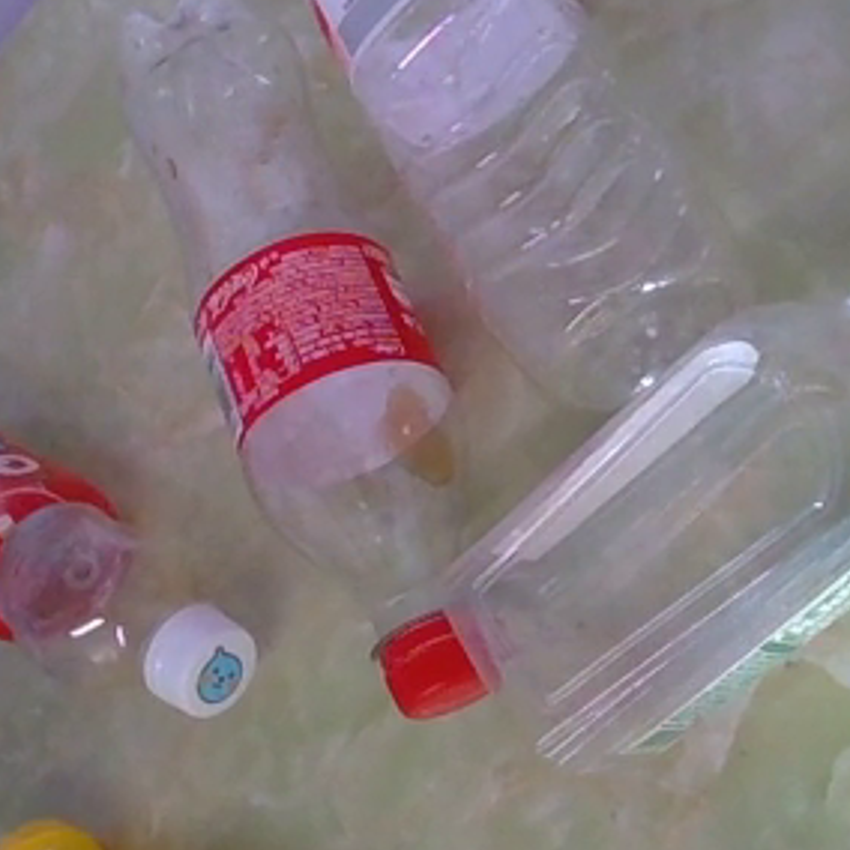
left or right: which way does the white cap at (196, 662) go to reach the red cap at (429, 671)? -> Right
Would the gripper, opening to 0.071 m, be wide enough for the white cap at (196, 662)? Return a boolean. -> True
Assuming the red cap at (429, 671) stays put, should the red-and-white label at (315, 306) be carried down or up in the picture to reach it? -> Down
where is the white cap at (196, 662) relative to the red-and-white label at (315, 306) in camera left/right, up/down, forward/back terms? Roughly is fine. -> Left by 0.04 m, then down by 0.10 m, then forward by 0.03 m
